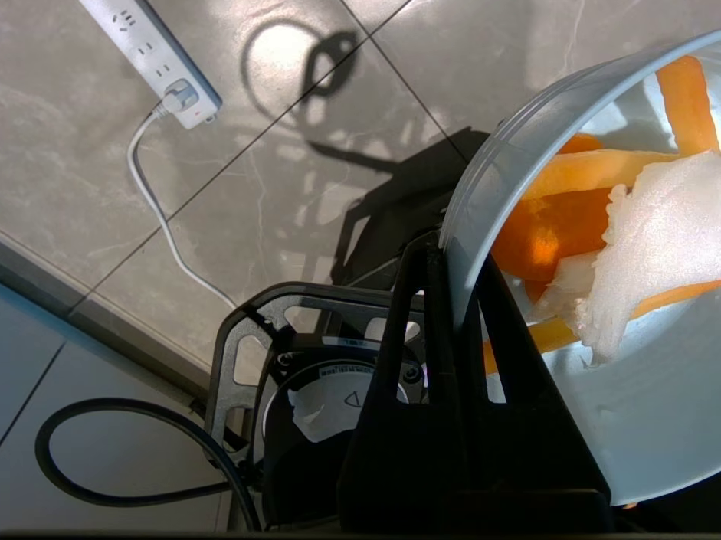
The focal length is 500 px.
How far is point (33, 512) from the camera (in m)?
0.58
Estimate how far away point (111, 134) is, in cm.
69.4
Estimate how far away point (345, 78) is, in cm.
69.9
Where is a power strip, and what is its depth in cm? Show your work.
Pixel: (162, 53)
Edges: (133, 65), (171, 34)
Apparent size = sqrt((171 - 133)^2 + (65 - 34)^2) = 49 px
Real size: about 6.2 cm
Depth = focal length * real size / apparent size = 500 * 6.2 / 49 = 63.3 cm
